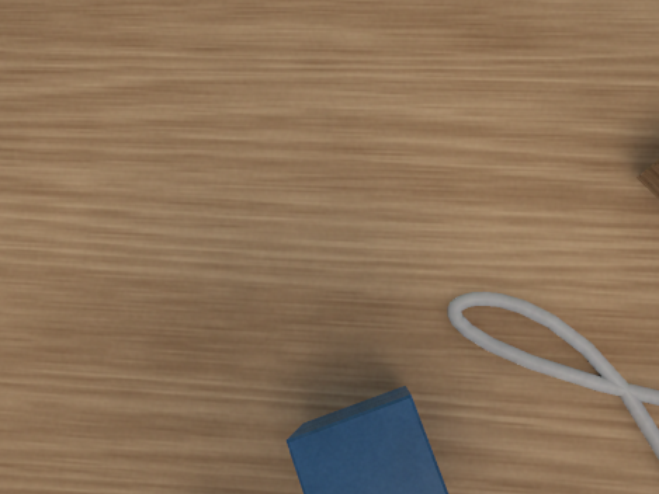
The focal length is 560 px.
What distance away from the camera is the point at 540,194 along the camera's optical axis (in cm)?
24.7

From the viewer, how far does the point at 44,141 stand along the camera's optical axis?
273 mm

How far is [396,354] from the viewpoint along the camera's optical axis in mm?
241

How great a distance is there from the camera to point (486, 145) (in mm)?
253

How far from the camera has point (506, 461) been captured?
0.752ft

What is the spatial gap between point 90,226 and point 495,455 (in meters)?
0.205

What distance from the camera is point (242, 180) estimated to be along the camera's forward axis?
260 mm

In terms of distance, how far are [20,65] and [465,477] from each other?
0.284 meters

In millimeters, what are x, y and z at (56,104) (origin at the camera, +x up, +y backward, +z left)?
(69, -276, 133)

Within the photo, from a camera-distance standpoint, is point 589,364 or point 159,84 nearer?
point 589,364

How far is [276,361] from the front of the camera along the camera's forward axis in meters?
0.245

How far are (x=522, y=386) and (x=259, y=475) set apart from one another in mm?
116

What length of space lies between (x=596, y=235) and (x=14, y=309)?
0.262 meters

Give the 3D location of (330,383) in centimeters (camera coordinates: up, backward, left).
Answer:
(-5.9, -24.1, -0.1)

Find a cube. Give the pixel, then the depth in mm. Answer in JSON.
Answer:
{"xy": [370, 462], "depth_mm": 190}

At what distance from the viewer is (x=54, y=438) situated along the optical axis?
0.247 meters

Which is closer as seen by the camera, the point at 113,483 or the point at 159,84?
the point at 113,483
